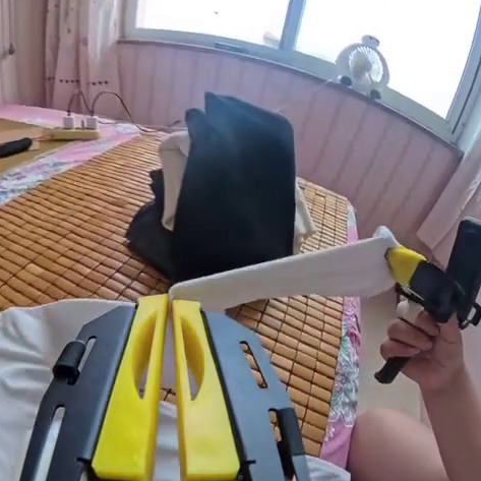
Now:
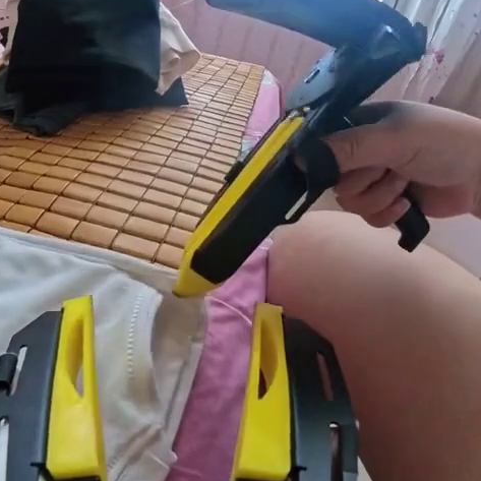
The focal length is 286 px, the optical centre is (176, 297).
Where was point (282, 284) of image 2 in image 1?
[357, 454]
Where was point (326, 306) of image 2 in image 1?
[380, 475]
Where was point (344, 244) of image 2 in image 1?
[397, 438]
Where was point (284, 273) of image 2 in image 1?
[361, 445]
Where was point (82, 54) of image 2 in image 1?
[237, 240]
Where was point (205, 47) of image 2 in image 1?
hidden
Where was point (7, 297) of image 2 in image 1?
hidden
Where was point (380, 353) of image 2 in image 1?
out of view
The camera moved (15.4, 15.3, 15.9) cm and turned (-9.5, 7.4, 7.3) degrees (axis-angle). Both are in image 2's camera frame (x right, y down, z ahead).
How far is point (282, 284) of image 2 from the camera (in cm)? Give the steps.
Match in image 1: (357, 454)
Lens distortion: too large to triangulate
Estimated depth: about 25.2 cm
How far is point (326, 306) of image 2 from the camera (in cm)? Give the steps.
Match in image 1: (380, 475)
Lens distortion: too large to triangulate
Estimated depth: about 21.0 cm
